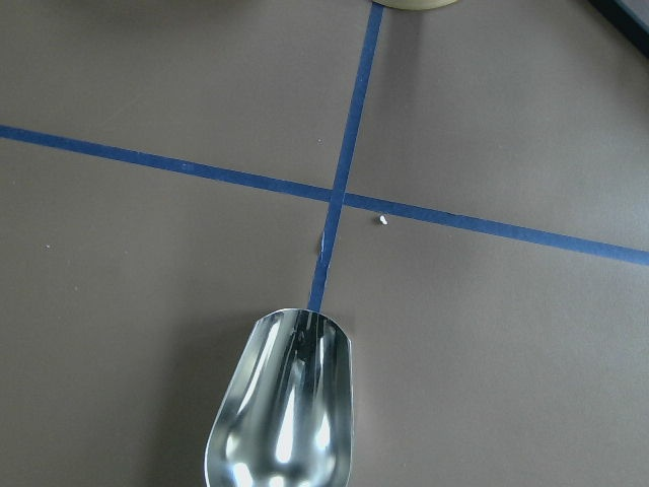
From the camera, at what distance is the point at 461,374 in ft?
1.148

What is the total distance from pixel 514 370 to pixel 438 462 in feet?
0.289

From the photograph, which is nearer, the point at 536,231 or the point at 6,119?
the point at 536,231

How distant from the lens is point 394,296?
0.356 meters

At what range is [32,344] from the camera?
14.32 inches

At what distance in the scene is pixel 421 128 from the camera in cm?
36.4

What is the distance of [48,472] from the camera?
35.6 centimetres

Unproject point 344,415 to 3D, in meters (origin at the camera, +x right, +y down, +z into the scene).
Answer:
(0.013, 0.123, 0.333)

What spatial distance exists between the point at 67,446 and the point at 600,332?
0.412 m

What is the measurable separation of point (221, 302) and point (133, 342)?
75 millimetres

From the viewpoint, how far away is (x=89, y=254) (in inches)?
14.46

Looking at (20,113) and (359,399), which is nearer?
(359,399)

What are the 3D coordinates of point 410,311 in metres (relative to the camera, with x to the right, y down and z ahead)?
(0.064, 0.053, 0.355)

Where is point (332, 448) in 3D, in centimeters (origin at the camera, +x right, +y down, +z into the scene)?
(0.4, 14.3, 32.4)

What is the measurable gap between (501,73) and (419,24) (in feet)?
0.246

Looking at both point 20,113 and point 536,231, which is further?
point 20,113

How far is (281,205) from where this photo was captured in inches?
14.34

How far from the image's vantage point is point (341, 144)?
1.200 feet

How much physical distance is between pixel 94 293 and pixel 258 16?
25.4 centimetres

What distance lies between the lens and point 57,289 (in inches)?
14.42

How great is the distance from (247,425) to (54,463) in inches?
6.41
